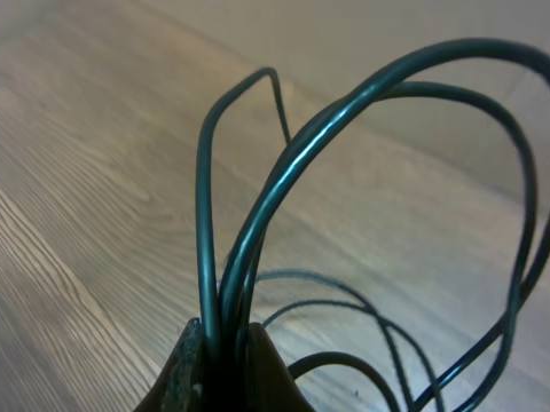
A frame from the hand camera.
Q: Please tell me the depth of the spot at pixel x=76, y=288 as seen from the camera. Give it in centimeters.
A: It's 38.2 centimeters away.
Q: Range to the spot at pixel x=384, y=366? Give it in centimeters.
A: It's about 34.1 centimeters away.
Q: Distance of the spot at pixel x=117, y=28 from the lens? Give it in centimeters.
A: Roughly 61.7 centimeters.
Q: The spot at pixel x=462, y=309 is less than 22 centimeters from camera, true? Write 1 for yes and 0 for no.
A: 0
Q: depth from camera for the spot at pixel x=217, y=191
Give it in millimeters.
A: 440 millimeters from the camera.
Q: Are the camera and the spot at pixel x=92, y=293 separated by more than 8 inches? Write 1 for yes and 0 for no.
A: 1
